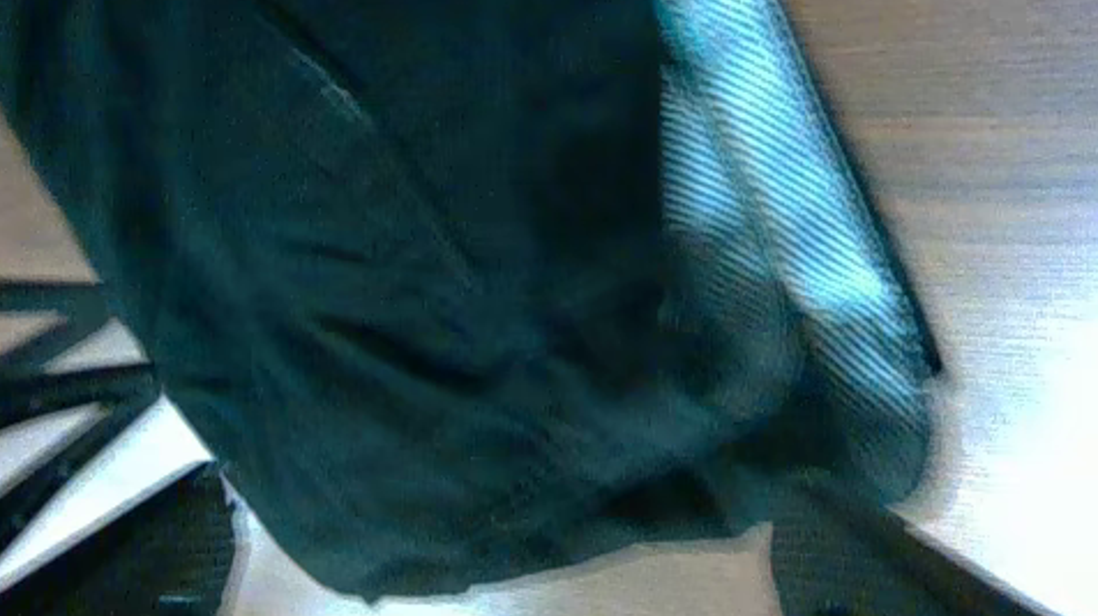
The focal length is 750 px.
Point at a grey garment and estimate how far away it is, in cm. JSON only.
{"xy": [778, 238], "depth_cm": 19.0}
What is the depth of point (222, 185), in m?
0.254
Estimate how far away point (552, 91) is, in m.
0.208
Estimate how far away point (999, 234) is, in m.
0.183
